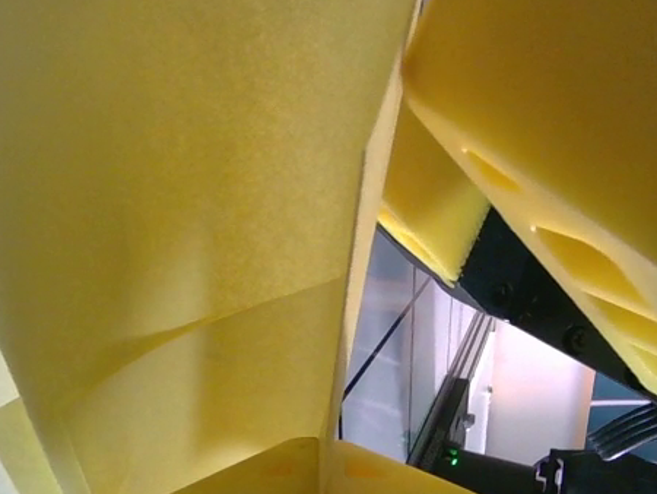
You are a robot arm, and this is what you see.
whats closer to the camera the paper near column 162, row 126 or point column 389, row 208 the paper near column 162, row 126
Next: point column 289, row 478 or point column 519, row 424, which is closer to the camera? point column 289, row 478
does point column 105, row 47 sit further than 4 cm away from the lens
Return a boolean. true
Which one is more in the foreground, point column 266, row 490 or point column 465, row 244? point column 266, row 490
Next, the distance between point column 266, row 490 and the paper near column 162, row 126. 5.1 cm
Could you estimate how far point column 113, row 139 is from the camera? 7.9 cm
